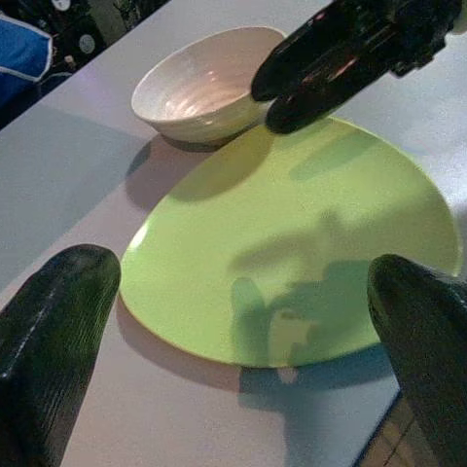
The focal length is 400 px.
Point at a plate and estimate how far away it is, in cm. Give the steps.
Position in the image: (301, 244)
Edge pixels: (179, 347), (405, 153)
Size in the image = √((405 − 179)² + (347 − 153)²) = 298 px
Actual size ≈ 20.5 cm
Distance from the camera = focal length × actual size / size in the image = 400 × 20.5 / 298 = 27.5 cm
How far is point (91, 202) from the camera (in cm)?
41.4
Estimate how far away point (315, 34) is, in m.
0.244
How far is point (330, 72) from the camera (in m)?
0.195
